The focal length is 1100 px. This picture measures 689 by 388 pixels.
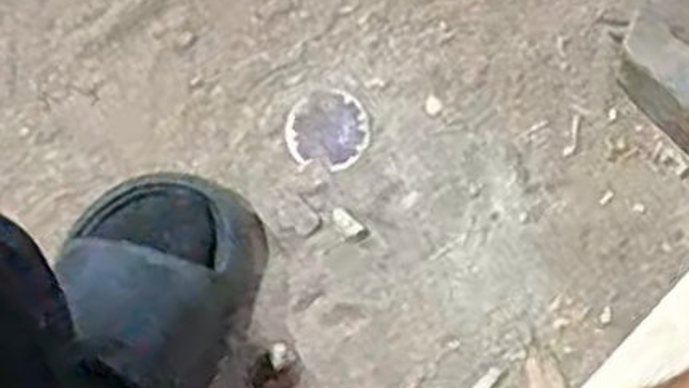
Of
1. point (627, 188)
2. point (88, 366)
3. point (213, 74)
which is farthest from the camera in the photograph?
point (213, 74)

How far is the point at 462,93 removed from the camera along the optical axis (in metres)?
0.715

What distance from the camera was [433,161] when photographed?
712mm

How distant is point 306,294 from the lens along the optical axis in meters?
0.704

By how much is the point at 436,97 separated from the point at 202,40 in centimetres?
16.1

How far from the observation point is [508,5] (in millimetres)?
719

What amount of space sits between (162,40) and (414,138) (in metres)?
0.181

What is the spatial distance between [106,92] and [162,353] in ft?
0.627

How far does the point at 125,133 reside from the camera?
75.3cm

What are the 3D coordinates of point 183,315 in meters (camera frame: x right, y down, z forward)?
(-0.092, 0.070, 0.672)

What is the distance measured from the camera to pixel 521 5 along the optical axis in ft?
2.353

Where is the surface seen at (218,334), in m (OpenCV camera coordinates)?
(-0.074, 0.084, 0.692)

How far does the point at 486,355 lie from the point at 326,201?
0.468 ft

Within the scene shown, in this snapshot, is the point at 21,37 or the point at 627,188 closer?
the point at 627,188

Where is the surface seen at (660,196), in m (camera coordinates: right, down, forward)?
(0.198, 0.002, 0.669)

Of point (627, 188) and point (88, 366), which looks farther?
point (627, 188)

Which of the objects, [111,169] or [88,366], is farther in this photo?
[111,169]

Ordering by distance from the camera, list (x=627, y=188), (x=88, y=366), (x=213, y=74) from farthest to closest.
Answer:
(x=213, y=74)
(x=627, y=188)
(x=88, y=366)

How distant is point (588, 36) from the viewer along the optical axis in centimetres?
70.1

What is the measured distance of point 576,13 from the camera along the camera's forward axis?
71.1 centimetres

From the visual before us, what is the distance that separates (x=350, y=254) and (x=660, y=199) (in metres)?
0.200

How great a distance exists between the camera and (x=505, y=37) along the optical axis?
71.6cm

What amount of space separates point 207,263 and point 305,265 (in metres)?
0.065
